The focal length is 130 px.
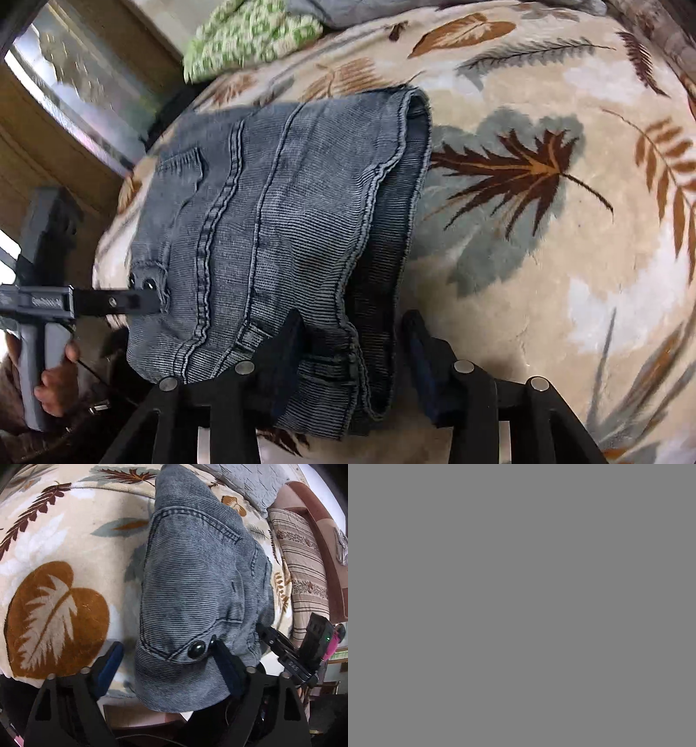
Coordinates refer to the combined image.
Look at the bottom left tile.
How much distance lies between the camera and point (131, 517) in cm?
13.9

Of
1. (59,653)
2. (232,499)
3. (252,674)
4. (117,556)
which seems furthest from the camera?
(232,499)

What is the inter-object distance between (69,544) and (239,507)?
0.50 meters

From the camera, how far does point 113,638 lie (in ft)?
0.37

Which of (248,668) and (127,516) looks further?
(127,516)

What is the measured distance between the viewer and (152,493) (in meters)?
0.16

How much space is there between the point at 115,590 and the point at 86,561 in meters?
0.04

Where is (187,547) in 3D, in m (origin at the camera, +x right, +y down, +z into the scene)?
(0.013, -0.038, 0.081)

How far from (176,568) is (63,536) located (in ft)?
0.43

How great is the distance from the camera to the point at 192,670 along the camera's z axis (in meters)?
0.10

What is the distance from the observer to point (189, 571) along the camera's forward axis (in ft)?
0.26

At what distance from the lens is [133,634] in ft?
0.40

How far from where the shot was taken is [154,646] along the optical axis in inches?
3.31

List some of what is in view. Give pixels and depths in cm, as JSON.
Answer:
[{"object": "grey-blue corduroy pants", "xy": [195, 585], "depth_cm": 7.9}]

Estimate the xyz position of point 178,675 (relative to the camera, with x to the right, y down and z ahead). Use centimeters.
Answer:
(0.8, 5.3, 9.4)

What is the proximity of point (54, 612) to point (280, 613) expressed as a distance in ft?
1.59

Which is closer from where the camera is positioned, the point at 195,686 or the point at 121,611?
the point at 195,686

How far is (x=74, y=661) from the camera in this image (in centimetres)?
9.5
